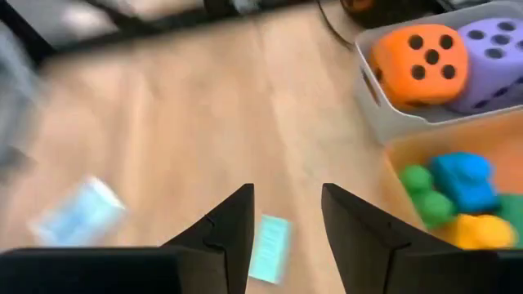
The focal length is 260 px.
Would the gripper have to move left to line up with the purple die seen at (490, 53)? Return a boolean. false
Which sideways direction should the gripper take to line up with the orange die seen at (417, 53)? right
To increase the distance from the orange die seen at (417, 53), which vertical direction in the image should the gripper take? down
